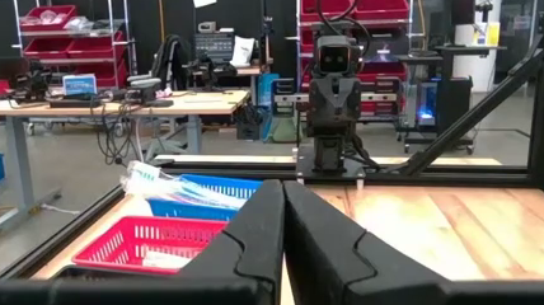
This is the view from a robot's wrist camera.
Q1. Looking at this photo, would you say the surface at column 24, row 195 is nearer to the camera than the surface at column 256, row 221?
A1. No

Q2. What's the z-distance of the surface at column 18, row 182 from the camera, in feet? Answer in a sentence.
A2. I'd estimate 8.6 ft.

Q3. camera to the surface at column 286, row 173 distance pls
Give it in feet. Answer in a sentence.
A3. Its depth is about 2.6 ft.

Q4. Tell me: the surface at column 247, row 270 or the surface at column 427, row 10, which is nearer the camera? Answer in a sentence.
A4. It's the surface at column 247, row 270.

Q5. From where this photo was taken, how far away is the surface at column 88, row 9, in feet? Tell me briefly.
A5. 14.1 ft from the camera.

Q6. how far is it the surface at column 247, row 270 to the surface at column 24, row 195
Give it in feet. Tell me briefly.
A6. ~10.1 ft

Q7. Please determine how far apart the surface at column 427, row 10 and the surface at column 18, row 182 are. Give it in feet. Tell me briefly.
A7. Around 13.8 ft, point to point.

